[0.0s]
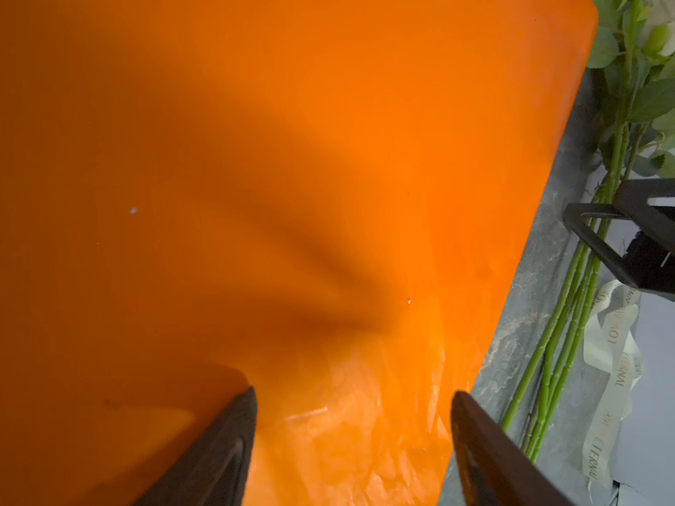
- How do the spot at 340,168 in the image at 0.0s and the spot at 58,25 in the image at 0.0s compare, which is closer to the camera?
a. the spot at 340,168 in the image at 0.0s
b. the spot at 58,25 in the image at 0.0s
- b
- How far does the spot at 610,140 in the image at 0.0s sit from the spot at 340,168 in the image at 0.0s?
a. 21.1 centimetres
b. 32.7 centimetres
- b
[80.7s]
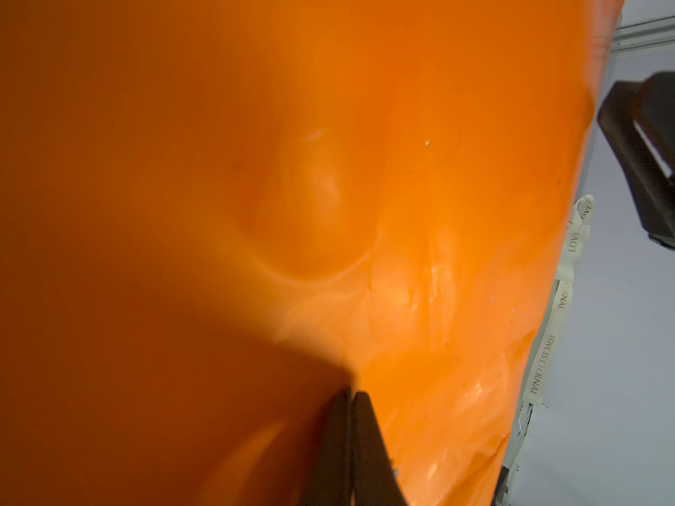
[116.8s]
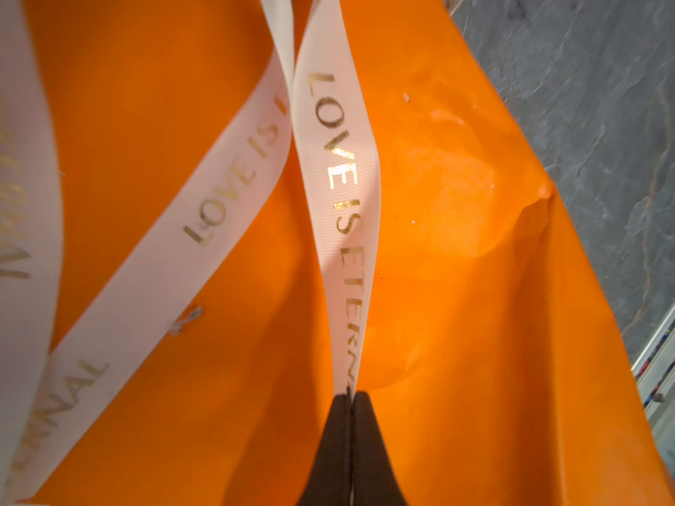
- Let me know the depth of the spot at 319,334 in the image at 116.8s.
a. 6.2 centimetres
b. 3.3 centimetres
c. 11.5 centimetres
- c
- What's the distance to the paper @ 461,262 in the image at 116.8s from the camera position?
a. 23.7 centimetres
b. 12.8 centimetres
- b
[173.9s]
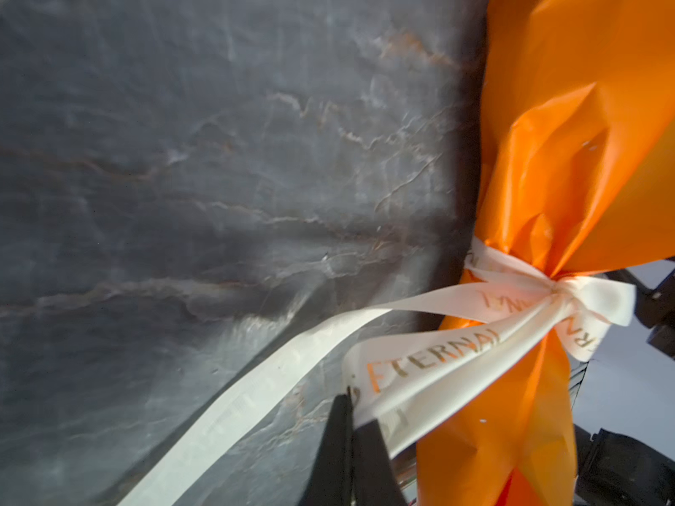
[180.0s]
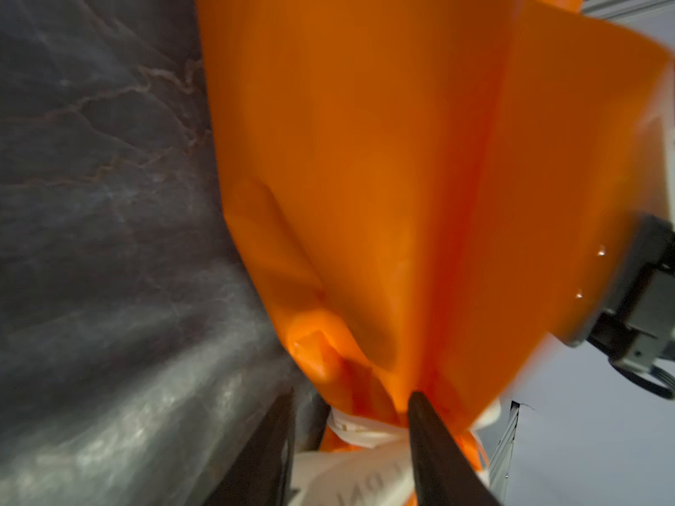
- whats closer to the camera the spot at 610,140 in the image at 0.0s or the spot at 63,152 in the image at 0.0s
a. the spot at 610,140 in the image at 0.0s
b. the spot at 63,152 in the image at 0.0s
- b
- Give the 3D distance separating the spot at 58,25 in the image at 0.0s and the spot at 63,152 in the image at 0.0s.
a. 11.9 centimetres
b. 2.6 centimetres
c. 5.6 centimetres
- b
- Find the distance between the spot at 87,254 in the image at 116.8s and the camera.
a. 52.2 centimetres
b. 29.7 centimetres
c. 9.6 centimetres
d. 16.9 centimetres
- c
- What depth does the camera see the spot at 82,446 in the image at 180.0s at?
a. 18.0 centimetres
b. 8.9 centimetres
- b
